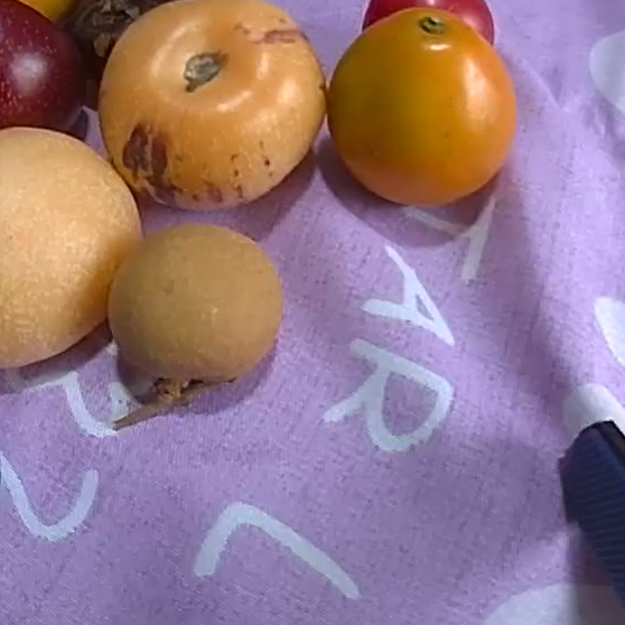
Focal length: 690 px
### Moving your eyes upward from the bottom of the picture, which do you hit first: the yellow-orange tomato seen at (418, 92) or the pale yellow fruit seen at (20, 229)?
the pale yellow fruit

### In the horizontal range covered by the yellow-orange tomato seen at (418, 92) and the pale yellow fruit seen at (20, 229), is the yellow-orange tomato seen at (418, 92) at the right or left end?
right

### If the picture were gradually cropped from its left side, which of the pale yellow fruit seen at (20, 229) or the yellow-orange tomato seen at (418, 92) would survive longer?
the yellow-orange tomato

